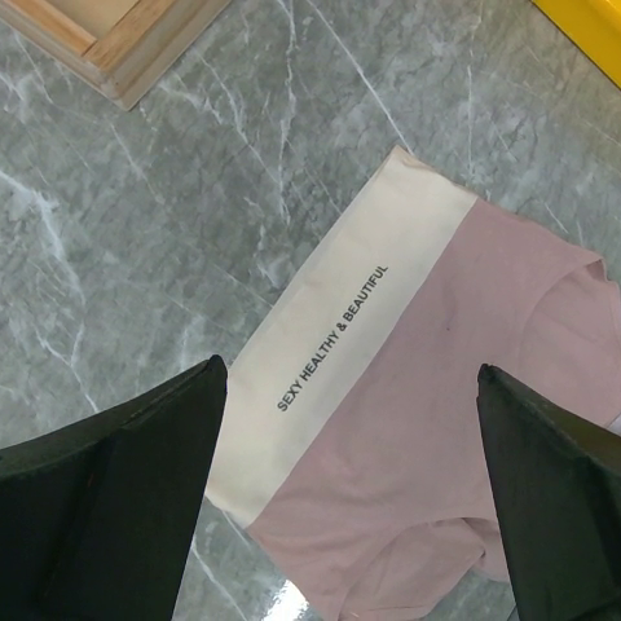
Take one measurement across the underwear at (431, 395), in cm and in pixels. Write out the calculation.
True size: about 31.3 cm
Edge pixels: (290, 578), (556, 236)
Size in the image = sqrt((556 - 290)^2 + (578 - 236)^2) = 433 px
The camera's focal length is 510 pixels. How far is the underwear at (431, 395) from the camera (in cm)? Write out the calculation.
Distance = focal length * true size / size in the image = 510 * 31.3 / 433 = 36.9 cm
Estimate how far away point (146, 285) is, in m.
0.353
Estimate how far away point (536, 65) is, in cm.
42.5
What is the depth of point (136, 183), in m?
0.359
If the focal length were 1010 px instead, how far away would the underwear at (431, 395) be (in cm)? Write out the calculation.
Distance = focal length * true size / size in the image = 1010 * 31.3 / 433 = 73.0 cm
